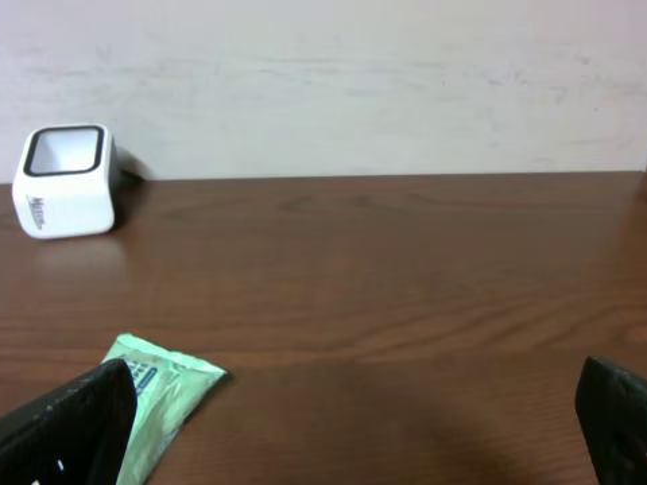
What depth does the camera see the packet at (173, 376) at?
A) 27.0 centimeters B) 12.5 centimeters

A

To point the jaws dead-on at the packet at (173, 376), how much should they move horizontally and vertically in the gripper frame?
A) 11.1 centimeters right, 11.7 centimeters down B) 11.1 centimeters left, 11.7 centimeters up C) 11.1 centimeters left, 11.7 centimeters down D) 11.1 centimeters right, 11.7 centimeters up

C

